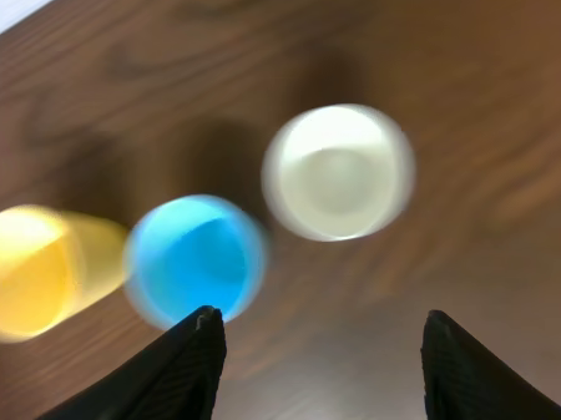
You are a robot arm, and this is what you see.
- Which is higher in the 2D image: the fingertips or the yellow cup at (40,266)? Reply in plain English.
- In the 2D image, the yellow cup at (40,266) appears higher than the fingertips.
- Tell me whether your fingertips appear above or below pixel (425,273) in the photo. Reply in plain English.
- The fingertips appear below pixel (425,273) in the photo.
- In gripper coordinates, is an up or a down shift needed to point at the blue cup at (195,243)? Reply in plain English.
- In the tool frame, pointing straight at the blue cup at (195,243) requires the gripper to move down.
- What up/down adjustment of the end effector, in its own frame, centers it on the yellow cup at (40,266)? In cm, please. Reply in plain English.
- The TCP, moving up or down in the gripper's frame to center on the yellow cup at (40,266), needs to go 8.2 cm down.
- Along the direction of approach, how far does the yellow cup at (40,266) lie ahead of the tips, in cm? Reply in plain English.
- Depth-wise, along the approach, the yellow cup at (40,266) lies in front of the fingers by 14.8 cm.
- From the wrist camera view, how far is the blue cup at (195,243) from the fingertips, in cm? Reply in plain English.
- The separation between the fingertips and the blue cup at (195,243) measures 23.0 cm.
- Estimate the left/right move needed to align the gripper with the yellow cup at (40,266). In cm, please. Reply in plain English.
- Taken left-right from the claw, the yellow cup at (40,266) is located 18.4 cm left.
